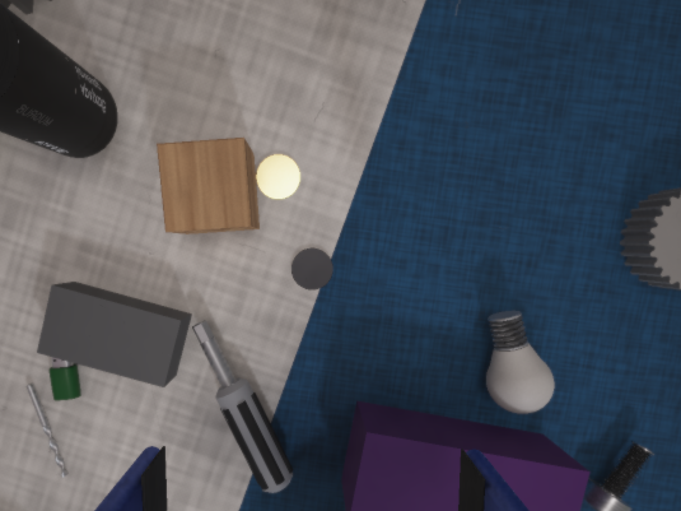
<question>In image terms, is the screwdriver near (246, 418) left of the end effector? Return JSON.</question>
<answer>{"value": true}</answer>
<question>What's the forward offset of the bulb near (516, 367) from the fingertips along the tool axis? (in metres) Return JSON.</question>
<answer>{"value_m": 0.075}</answer>
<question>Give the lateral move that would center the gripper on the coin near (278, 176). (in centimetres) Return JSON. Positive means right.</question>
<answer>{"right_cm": -1.8}</answer>
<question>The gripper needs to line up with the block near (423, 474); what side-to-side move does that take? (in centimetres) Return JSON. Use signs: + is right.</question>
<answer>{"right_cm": 5.3}</answer>
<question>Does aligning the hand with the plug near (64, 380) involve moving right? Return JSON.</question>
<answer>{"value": false}</answer>
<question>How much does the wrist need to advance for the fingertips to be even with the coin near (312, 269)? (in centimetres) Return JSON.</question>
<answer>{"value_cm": 9.7}</answer>
